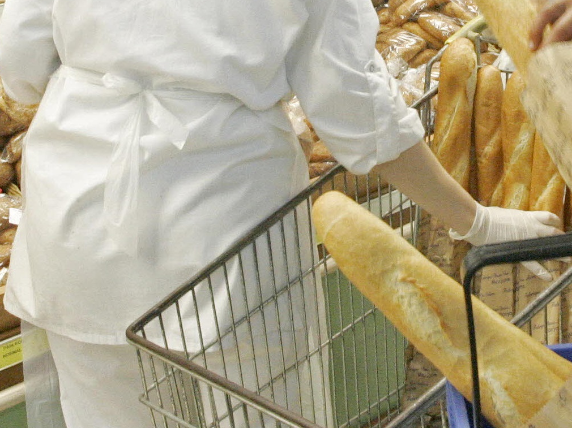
### From this photo, how wide is the baguette near (440, 316)? In m, please. Reply in plain English.
To fit around the baguette near (440, 316), the fingers should spread 0.07m.

### I'd like the distance from the camera to the baguette near (440, 316). In m, please. Reply in plain English.
From where the picture was taken, the baguette near (440, 316) is about 1.12m away.

